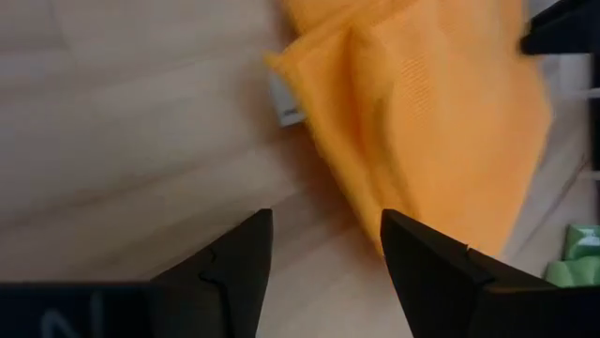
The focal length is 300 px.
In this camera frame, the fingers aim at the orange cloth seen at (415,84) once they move up.
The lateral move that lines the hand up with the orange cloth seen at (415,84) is 4 centimeters right.
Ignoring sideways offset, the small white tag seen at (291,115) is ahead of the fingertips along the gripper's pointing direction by 2 centimeters.
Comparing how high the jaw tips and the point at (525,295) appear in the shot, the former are higher.
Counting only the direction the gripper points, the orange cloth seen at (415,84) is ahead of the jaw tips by 4 centimeters.
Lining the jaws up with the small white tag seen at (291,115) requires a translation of 1 centimeter left and 4 centimeters up.
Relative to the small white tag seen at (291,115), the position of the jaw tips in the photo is lower.
